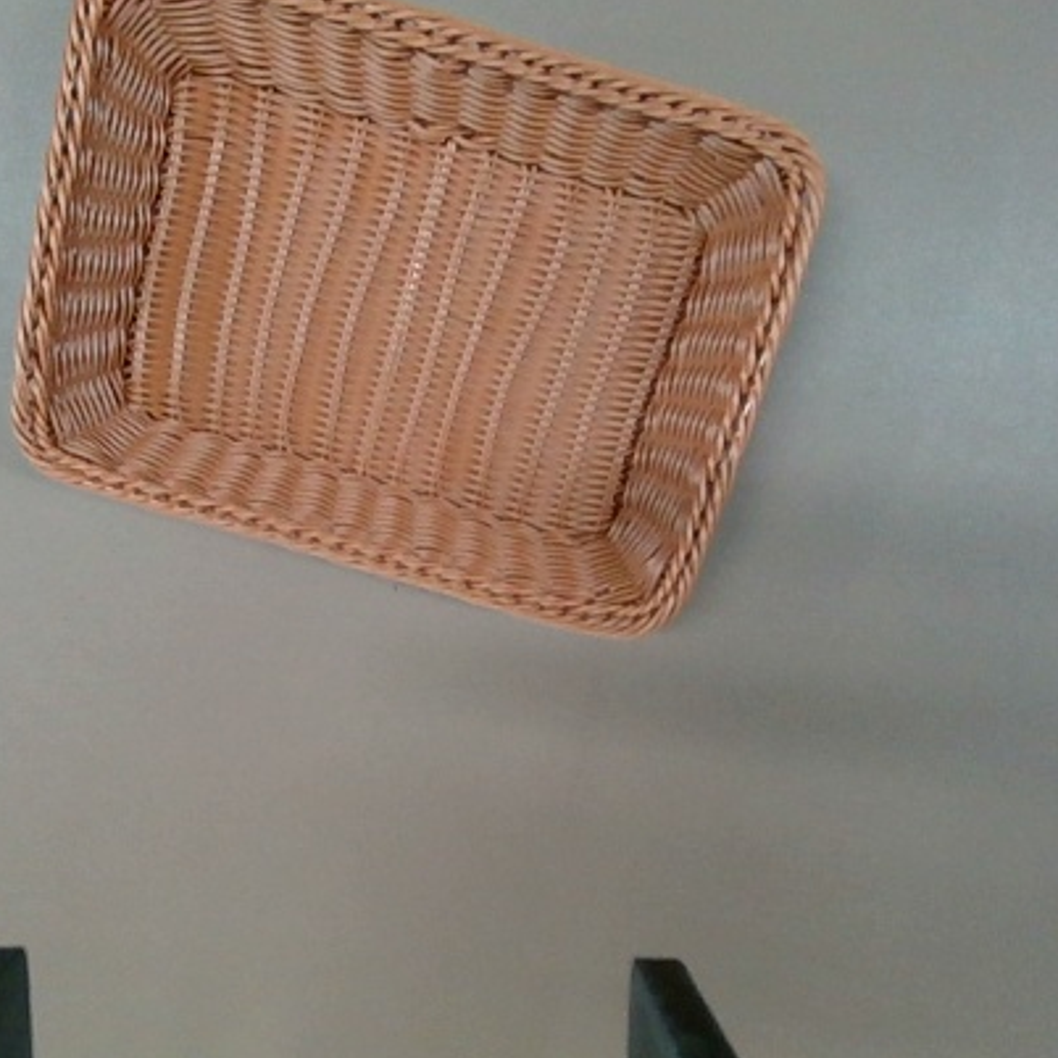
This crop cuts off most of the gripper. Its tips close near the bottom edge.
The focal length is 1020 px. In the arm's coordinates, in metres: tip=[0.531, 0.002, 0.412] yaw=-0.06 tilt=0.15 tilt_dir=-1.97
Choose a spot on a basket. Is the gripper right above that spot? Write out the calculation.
Basket: pixel (414, 298)
Going straight down, the gripper lands at: (413, 568)
Error right in the image ≈ 0.002 m
Error up in the image ≈ 0.143 m
Image right, in the arm's axes = (cos(yaw), sin(yaw)) = (cos(-0.06), sin(-0.06)) = (0.998, -0.060)
Image up, in the arm's axes = (-sin(yaw), cos(yaw)) = (0.060, 0.998)
Move = error right * image right + error up * image up = 0.002 * (0.998, -0.060) + 0.143 * (0.060, 0.998) = (0.011, 0.143) m
New position = tip + move = (0.531, 0.002) + (0.011, 0.143) = (0.542, 0.145) m
Length of the move = sqrt(0.011^2 + 0.143^2) = 0.143 m
Lined up (within 0.02 m)? 0.143 >= 0.02, so no
